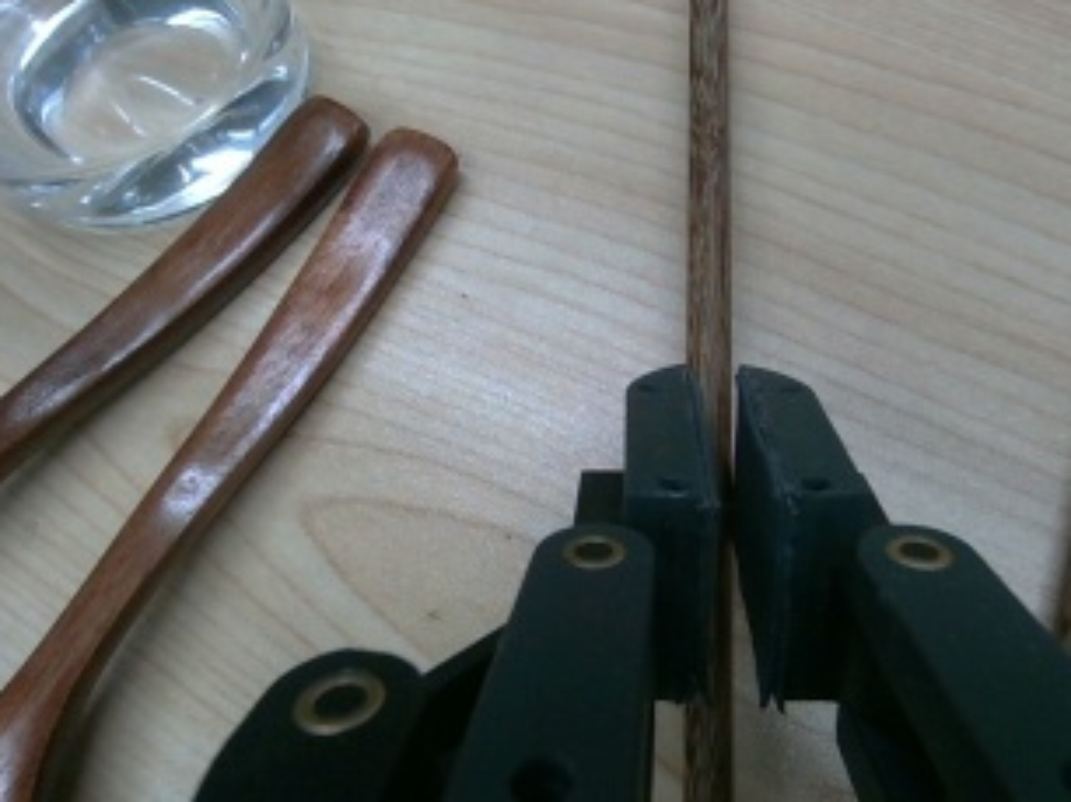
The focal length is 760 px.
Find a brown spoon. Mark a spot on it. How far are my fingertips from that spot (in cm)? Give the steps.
Where the fingertips would meet: pixel (708, 425), depth ≈ 11.2 cm
Brown spoon: pixel (250, 222), depth ≈ 13.6 cm
Ahead = object depth − fingertip depth = 13.6 − 11.2 = 2.4 cm
Right of the fingertips ≈ -8.0 cm
Down from the fingertips ≈ -3.5 cm
Total distance = √(ahead² + right² + down²) = √(2.4² + (-8.0)² + (-3.5)²) = 9.1 cm
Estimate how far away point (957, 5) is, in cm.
15.7
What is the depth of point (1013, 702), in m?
0.052
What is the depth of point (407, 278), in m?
0.137
